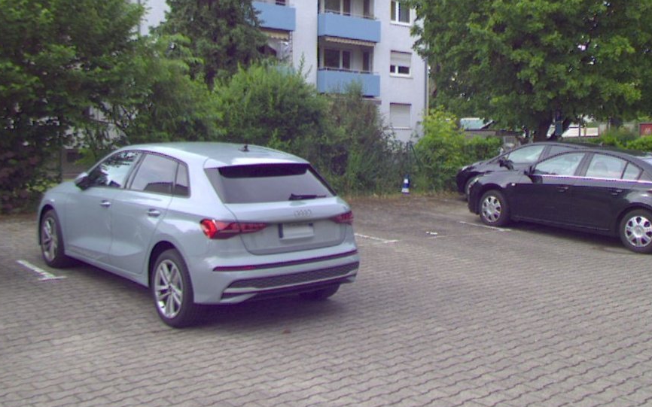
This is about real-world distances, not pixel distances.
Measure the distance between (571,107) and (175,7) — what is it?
11.9 metres

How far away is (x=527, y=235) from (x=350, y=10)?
29.6m

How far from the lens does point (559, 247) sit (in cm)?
1082

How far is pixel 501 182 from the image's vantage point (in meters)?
13.0

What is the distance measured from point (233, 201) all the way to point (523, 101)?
15953 mm

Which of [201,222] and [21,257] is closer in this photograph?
[201,222]

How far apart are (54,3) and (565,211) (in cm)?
851

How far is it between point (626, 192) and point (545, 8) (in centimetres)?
927

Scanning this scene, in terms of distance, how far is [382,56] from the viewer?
39605 mm

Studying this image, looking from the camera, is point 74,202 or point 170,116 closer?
point 74,202

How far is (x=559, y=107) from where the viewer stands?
2246 centimetres

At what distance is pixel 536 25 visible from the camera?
19057 millimetres

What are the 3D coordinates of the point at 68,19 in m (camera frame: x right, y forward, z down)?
(-3.97, 11.30, -2.72)

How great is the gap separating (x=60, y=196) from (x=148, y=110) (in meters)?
6.00

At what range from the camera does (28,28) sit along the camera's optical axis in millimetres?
10835

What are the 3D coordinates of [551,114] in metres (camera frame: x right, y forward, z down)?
(6.51, 21.51, -2.48)

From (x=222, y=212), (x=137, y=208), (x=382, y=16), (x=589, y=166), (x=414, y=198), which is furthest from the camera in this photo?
(x=382, y=16)

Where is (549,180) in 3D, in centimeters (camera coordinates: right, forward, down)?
(366, 1223, -37)

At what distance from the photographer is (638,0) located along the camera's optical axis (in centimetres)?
1992

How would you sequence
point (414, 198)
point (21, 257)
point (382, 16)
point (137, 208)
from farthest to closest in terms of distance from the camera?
point (382, 16) → point (414, 198) → point (21, 257) → point (137, 208)

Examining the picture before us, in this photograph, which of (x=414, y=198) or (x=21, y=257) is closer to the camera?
(x=21, y=257)

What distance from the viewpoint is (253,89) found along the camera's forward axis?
52.4ft

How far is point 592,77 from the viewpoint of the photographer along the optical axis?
64.9 feet
